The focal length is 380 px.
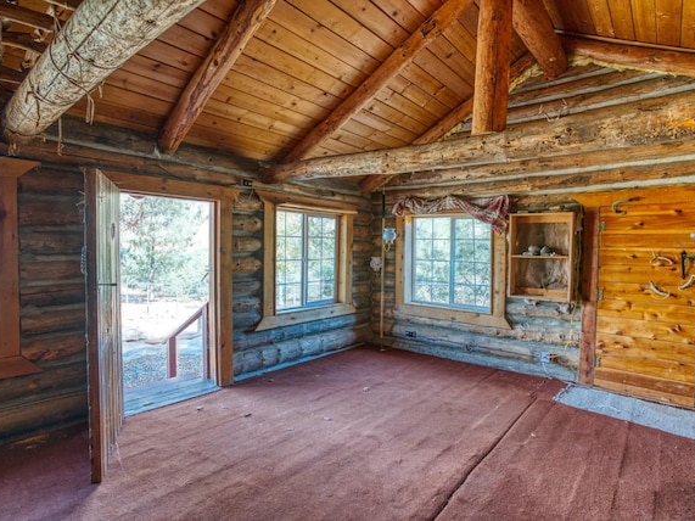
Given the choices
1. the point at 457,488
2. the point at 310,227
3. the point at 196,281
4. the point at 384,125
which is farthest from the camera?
the point at 196,281

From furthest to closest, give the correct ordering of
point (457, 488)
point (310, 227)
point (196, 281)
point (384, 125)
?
point (196, 281) > point (310, 227) > point (384, 125) > point (457, 488)

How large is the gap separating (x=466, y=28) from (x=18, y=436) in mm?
5265

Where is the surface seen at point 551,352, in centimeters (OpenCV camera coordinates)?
(260, 117, 483)

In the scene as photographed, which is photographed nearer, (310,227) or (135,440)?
(135,440)

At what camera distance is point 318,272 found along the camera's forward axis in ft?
19.0

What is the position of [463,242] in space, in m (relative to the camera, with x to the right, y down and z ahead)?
(1.71, -0.26, 5.64)

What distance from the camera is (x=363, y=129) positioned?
477 cm

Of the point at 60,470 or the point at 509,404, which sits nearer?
the point at 60,470

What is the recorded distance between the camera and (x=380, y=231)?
21.0 feet

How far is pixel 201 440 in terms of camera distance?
3.19 metres

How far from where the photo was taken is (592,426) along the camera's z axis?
352 cm

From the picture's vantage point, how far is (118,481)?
8.63 feet

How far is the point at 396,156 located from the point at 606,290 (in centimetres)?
307

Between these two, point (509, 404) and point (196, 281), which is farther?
point (196, 281)

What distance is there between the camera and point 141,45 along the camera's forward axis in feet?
5.35

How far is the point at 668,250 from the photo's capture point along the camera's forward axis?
13.4 feet

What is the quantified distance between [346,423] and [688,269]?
388 cm

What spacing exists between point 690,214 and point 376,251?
13.1 feet

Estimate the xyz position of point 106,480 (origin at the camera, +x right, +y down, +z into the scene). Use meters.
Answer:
(-1.65, 1.50, 2.64)

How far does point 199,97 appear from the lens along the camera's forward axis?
326 centimetres

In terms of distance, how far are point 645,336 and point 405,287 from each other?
308 cm

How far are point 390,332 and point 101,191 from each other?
185 inches
